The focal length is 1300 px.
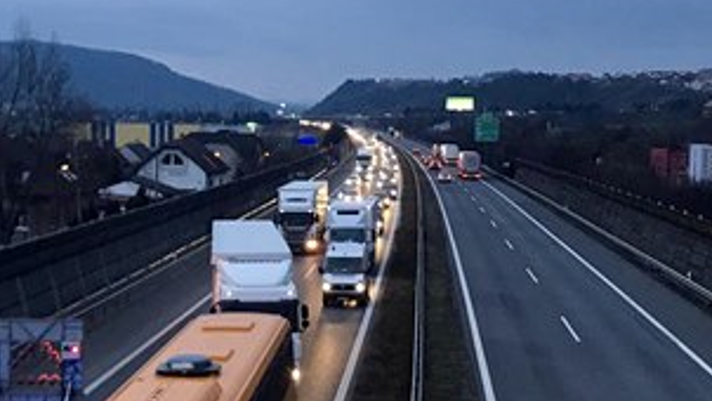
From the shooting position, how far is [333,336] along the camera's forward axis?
34.7m

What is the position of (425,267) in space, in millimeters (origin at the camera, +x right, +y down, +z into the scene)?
(2629, 2564, 49628)

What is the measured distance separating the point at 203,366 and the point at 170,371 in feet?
1.28

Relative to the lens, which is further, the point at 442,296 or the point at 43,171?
the point at 43,171

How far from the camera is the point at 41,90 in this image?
77579mm

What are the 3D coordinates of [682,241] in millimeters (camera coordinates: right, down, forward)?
(11585, 1500, 47283)

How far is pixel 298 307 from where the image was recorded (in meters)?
33.3

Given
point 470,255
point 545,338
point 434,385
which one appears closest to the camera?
point 434,385

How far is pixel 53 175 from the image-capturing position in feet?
232

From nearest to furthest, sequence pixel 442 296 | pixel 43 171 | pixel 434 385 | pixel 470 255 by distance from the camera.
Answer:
1. pixel 434 385
2. pixel 442 296
3. pixel 470 255
4. pixel 43 171

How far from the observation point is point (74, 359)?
63.3ft

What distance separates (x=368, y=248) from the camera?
43941 millimetres

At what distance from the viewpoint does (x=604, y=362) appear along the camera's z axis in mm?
30582

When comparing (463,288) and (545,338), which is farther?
(463,288)

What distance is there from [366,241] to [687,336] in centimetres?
1224

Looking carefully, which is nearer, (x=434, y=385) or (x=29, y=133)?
(x=434, y=385)

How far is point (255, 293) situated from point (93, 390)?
28.0 feet

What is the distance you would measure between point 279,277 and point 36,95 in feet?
152

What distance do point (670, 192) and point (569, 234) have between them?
685 inches

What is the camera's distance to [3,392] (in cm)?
1886

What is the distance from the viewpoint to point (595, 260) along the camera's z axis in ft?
175

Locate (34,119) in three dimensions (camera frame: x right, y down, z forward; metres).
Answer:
(-18.80, -4.79, 74.98)

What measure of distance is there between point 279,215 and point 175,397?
42536mm
